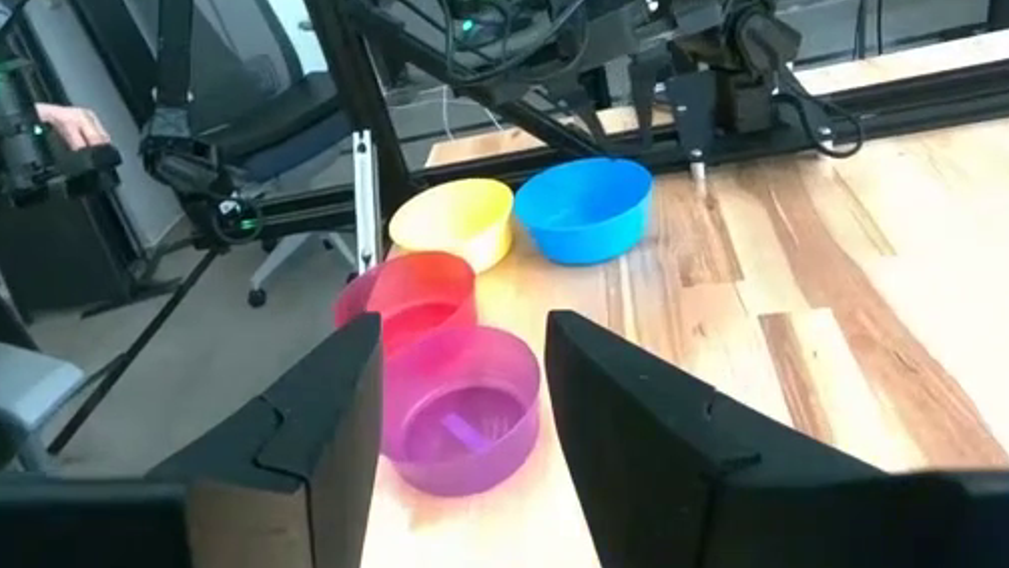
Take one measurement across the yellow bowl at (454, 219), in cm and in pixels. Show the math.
Physical size ≈ 11.7 cm
Edge pixels: (392, 221), (510, 227)
Size in the image = √((510 − 392)² + (227 − 221)²) = 118 px
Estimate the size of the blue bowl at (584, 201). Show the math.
Physical size ≈ 11.5 cm
Edge pixels: (514, 211), (648, 211)
Size in the image = 648 − 514 = 134 px
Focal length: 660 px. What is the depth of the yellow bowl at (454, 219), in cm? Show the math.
Distance from the camera = focal length × physical size / size in the image = 660 × 11.7 / 118 = 65.4 cm
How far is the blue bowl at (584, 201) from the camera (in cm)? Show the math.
Distance from the camera = focal length × physical size / size in the image = 660 × 11.5 / 134 = 56.6 cm
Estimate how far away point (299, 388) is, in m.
0.076
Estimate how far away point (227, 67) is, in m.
2.441
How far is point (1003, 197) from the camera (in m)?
0.477
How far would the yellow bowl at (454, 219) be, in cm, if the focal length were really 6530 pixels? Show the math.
Distance from the camera = focal length × physical size / size in the image = 6530 × 11.7 / 118 = 647.5 cm
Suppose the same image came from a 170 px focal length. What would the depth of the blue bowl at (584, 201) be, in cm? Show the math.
Distance from the camera = focal length × physical size / size in the image = 170 × 11.5 / 134 = 14.6 cm
